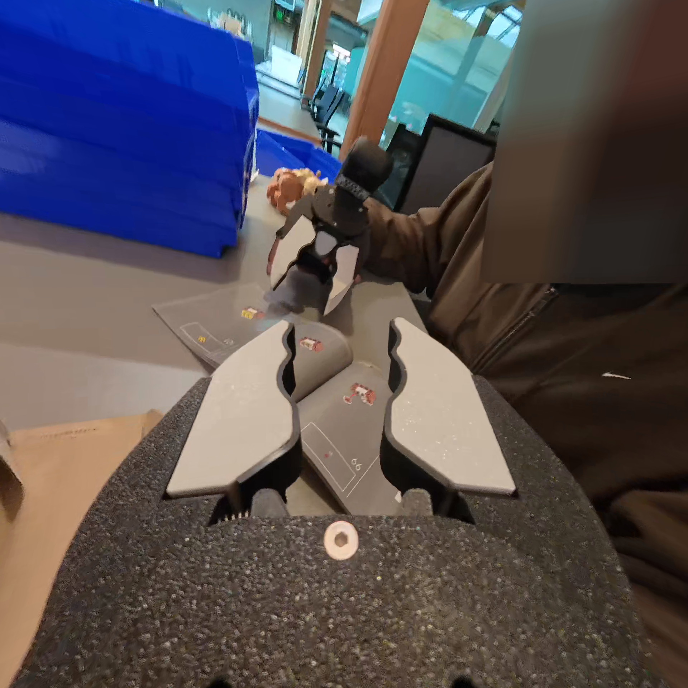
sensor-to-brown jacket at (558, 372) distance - 292 mm
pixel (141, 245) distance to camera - 366 mm
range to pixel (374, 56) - 1423 mm
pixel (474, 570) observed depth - 46 mm
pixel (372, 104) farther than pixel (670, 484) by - 1333 mm
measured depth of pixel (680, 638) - 177 mm
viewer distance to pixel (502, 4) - 3578 mm
